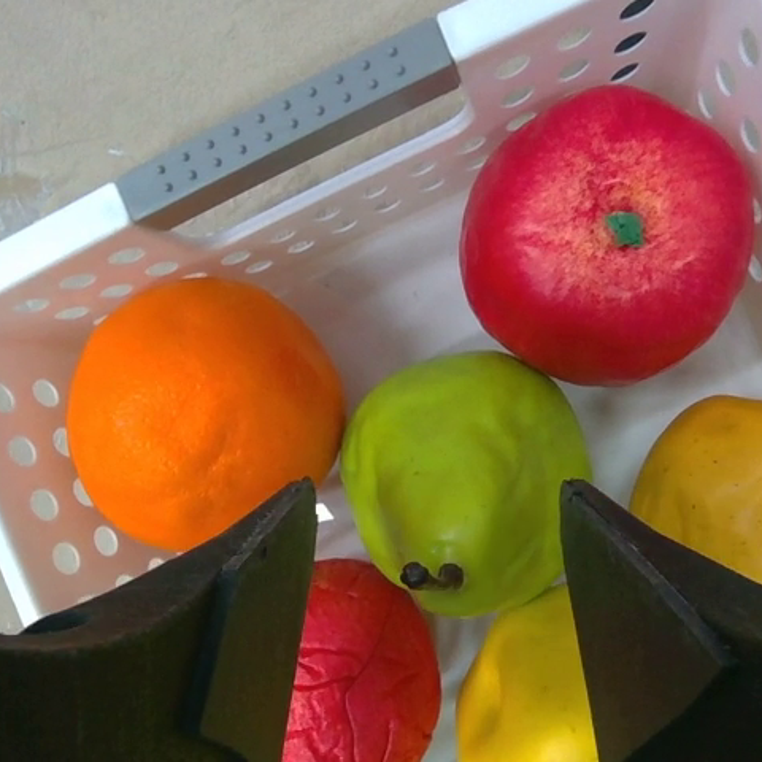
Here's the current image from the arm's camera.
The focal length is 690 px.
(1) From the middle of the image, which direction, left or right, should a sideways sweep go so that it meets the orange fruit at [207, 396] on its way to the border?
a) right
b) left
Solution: b) left
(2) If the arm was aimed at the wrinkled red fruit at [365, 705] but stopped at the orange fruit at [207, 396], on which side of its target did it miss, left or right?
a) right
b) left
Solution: b) left
